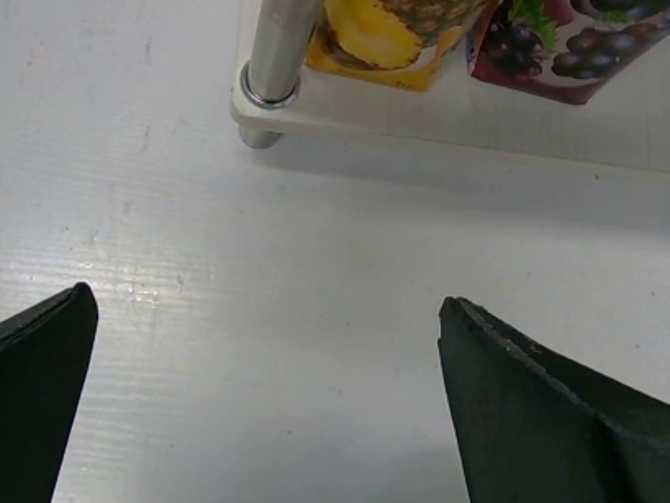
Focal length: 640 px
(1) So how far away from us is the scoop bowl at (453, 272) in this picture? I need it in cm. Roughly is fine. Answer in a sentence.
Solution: I can't find the scoop bowl in this picture.
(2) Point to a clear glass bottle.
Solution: I can't answer that: there isn't a clear glass bottle in the photo.
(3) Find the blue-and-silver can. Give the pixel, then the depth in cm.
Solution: I'd need a view that shows the blue-and-silver can, and this one doesn't.
